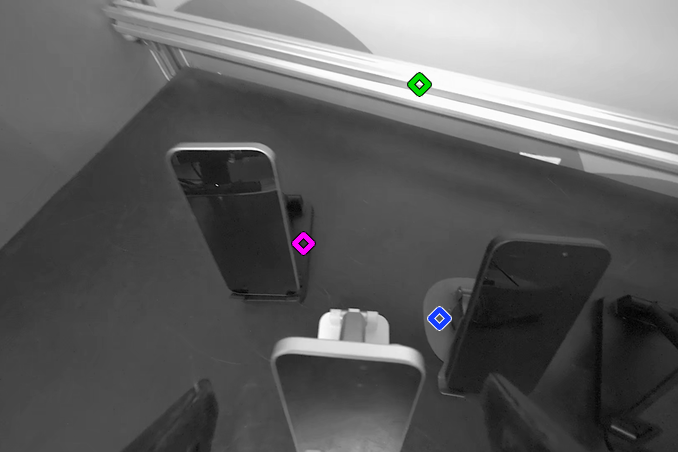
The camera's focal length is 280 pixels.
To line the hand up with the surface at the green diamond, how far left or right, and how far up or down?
0.085 meters right, 0.083 meters up
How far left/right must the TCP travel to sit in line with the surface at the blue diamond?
0.097 meters right
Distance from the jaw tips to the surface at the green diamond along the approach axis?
roughly 0.280 meters
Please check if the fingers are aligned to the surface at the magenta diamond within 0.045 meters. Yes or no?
no
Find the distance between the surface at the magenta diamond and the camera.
roughly 0.311 meters
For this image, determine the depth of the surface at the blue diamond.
roughly 0.278 meters
